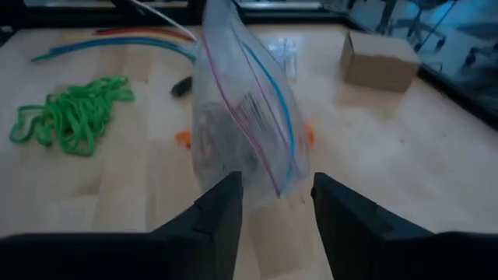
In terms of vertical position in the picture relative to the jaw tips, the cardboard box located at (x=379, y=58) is further up.
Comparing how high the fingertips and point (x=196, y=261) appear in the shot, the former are higher.
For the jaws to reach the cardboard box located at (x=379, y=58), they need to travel 190 mm right, 38 mm up and 317 mm forward.
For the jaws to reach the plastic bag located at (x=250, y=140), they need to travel 11 mm left, 12 mm up and 21 mm forward.
